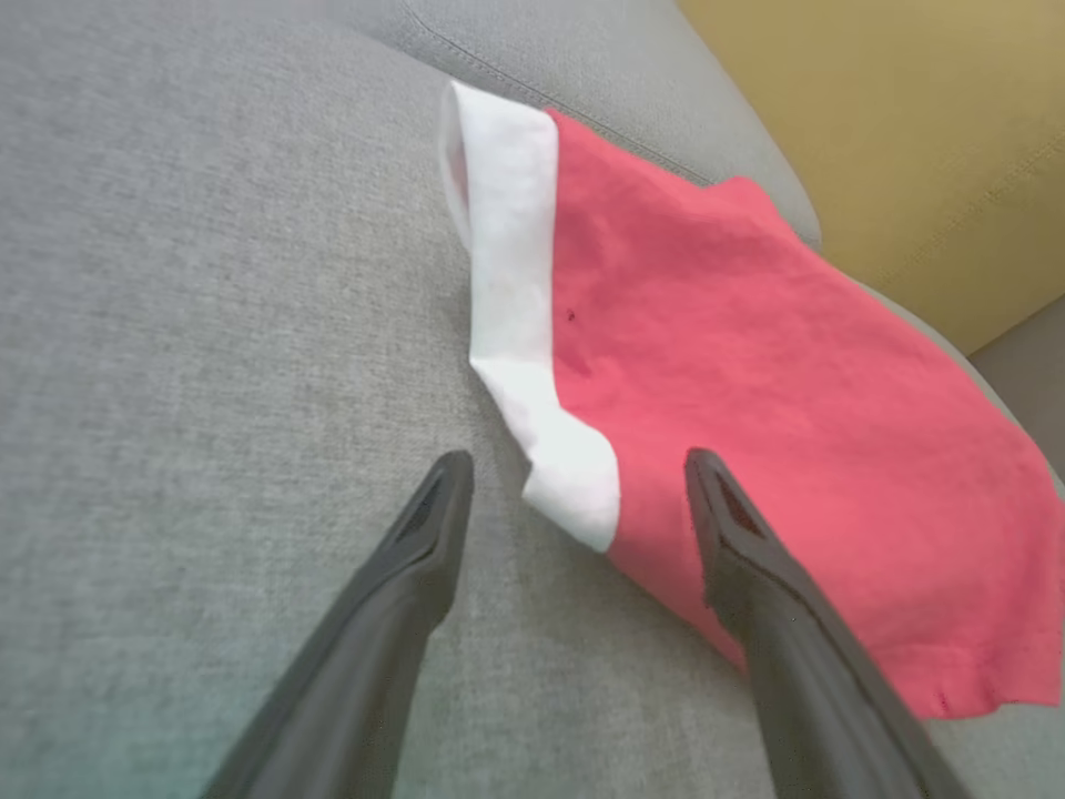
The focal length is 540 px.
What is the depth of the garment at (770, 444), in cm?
13.7
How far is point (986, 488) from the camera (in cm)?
15.3
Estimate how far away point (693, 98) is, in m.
0.565
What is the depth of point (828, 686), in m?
0.062
